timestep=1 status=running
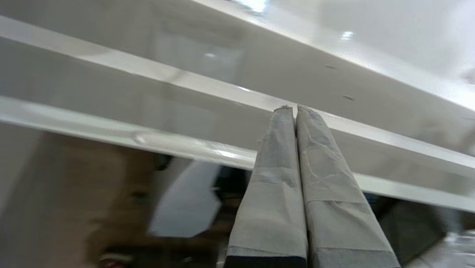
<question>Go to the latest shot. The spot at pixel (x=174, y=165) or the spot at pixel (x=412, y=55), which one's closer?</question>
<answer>spot at pixel (x=412, y=55)</answer>
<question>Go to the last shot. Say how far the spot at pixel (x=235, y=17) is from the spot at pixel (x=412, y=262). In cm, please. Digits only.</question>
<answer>104.4</answer>
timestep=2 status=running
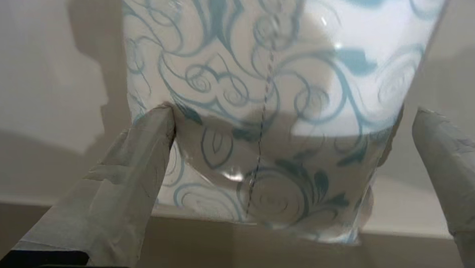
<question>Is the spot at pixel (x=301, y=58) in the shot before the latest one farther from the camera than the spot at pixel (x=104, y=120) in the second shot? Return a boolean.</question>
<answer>True</answer>
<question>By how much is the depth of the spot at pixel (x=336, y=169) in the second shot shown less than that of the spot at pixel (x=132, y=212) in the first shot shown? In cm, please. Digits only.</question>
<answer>107.8</answer>
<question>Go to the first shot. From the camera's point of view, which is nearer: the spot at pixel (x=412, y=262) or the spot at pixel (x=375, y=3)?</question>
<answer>spot at pixel (x=375, y=3)</answer>
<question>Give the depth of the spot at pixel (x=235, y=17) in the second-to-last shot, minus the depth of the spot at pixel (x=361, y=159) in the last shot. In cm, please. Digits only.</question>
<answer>24.7</answer>
